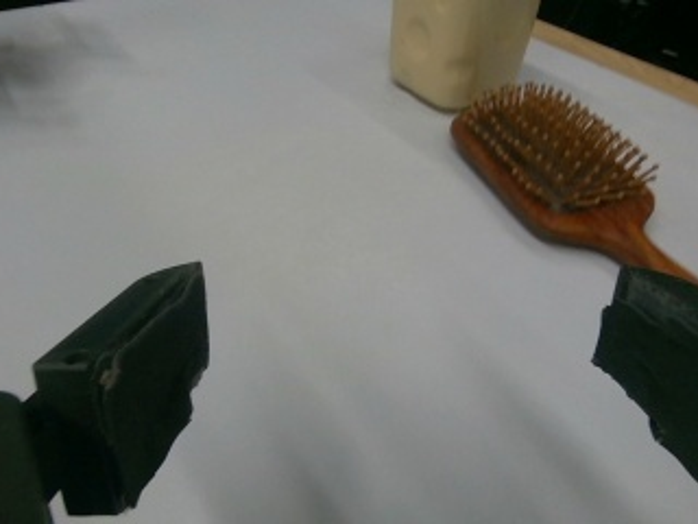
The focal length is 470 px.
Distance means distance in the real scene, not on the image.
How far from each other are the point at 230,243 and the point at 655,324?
0.707 feet

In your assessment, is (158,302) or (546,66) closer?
(158,302)

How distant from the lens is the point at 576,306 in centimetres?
23.2

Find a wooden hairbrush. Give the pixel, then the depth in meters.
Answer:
(563, 164), 0.264 meters

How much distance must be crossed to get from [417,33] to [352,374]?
25.0cm

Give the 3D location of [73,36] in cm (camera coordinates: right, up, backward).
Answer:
(-25.6, 21.0, -44.1)

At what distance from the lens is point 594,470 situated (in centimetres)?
17.8

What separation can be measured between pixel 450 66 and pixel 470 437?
0.814ft

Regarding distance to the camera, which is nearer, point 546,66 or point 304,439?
point 304,439

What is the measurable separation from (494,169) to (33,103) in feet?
1.11

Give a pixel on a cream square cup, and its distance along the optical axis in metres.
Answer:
[461, 44], 0.314 metres

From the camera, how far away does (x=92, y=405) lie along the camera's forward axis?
6.1cm

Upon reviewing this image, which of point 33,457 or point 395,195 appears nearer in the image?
point 33,457

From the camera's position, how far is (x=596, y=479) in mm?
176

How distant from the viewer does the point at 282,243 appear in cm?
25.9

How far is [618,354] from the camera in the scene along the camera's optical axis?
8.8cm

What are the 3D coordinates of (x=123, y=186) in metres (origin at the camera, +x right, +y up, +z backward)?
(-0.138, 0.046, -0.292)

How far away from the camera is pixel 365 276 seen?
0.24 metres

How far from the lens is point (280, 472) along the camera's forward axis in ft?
0.58
